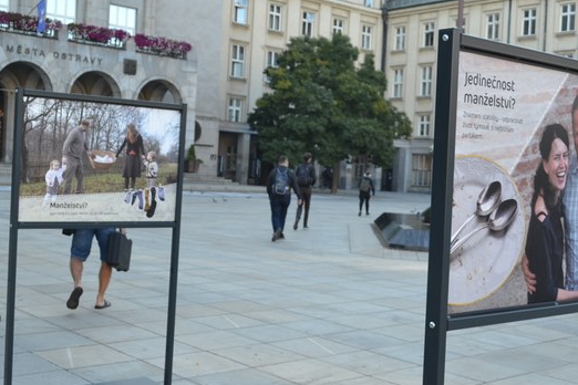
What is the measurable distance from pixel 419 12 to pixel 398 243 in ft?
166

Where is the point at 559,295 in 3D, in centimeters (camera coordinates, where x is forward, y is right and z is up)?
(355, 116, -44)

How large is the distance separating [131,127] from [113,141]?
165 millimetres

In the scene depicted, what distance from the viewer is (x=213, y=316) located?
8626 millimetres

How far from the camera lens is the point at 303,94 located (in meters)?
48.2

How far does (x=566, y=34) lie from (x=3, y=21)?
37.7 meters

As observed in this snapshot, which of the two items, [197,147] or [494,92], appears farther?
[197,147]

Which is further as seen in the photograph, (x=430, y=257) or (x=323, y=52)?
(x=323, y=52)

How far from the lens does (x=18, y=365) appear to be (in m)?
6.26

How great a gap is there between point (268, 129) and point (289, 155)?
2.51 meters

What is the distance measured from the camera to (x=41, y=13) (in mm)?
35857

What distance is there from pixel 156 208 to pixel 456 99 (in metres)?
2.82

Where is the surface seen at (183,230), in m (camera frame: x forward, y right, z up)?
(19.20, -2.47, -0.89)

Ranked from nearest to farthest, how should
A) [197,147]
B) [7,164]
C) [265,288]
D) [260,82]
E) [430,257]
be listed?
[430,257], [265,288], [7,164], [197,147], [260,82]

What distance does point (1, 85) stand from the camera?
3993 cm

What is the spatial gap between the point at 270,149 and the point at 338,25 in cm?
1842

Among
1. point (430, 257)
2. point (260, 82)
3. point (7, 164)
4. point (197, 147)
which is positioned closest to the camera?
point (430, 257)

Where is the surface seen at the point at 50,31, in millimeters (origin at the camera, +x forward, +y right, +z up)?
(37858, -11025, 7444)

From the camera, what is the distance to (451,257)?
9.97 feet

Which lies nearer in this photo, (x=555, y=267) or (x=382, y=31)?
(x=555, y=267)

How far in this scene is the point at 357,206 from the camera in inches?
1444

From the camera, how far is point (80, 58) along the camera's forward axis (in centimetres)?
3873

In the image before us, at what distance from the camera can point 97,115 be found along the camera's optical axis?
5.12 m
